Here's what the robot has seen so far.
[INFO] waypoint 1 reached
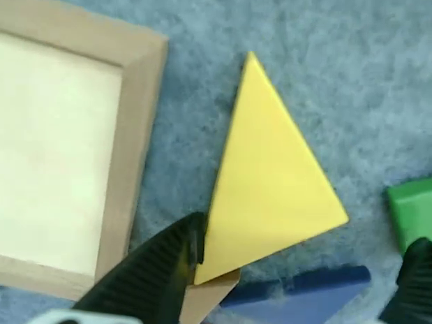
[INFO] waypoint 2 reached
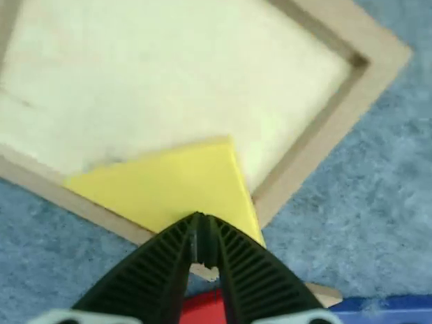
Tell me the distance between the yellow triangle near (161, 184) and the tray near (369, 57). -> ~8.4 cm
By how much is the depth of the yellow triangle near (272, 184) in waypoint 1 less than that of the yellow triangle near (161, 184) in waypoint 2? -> 2.1 cm
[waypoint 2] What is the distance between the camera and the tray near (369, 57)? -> ~9.7 cm
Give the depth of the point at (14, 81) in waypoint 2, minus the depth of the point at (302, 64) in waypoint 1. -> 2.0 cm
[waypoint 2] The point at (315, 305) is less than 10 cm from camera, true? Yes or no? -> yes
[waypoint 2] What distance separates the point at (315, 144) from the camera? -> ~11.0 cm
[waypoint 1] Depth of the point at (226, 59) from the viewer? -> ~9.4 cm
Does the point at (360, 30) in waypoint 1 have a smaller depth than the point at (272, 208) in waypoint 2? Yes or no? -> yes
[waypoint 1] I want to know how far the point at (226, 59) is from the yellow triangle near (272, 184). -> ~4.1 cm
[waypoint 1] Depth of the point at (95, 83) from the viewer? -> ~9.8 cm
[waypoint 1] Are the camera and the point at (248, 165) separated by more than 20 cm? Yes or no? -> no
